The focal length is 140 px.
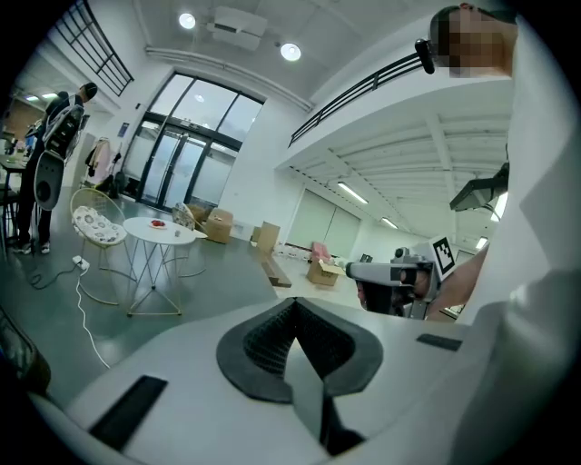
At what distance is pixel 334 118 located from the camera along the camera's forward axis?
172.3 cm

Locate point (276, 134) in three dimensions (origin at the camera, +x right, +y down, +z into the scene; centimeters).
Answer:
(-52.8, -301.9, 380.6)

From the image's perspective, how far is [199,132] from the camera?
307.1 centimetres

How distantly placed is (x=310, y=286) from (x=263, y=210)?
8.582 ft

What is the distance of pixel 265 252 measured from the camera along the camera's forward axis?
4.290m

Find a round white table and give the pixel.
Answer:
[159,232]

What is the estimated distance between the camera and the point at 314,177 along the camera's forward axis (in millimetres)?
4345

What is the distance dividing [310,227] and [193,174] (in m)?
4.307

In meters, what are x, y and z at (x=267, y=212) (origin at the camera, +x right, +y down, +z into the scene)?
(-0.819, -0.553, 4.288)

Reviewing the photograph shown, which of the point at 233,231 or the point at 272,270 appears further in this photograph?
the point at 233,231

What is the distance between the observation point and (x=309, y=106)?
3615 mm

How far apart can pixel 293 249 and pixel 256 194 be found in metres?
2.179

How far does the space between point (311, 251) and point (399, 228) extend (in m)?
3.937

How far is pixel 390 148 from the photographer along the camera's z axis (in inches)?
65.97

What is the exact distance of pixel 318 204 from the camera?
16.868ft

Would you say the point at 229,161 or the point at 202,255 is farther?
the point at 229,161

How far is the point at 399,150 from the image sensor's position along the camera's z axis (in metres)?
1.604

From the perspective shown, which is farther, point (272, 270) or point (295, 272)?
point (295, 272)
